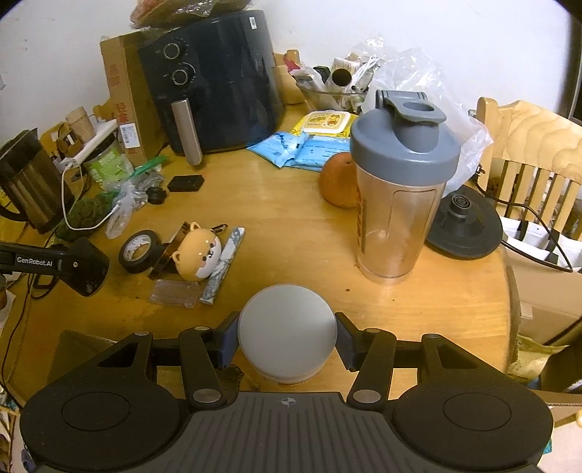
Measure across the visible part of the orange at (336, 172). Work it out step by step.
True size ~ 7.4 cm
Edges: (335, 154), (339, 207)
Size in the image = sqrt((339 - 335)**2 + (207 - 154)**2) = 53 px
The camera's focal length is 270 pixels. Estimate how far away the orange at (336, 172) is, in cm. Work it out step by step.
Distance from the camera = focal length * true size / size in the image = 270 * 7.4 / 53 = 37.7 cm
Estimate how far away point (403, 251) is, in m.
0.250
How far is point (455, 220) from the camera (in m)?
0.311
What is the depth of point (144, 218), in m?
0.448
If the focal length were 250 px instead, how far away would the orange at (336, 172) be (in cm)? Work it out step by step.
Distance from the camera = focal length * true size / size in the image = 250 * 7.4 / 53 = 34.9 cm
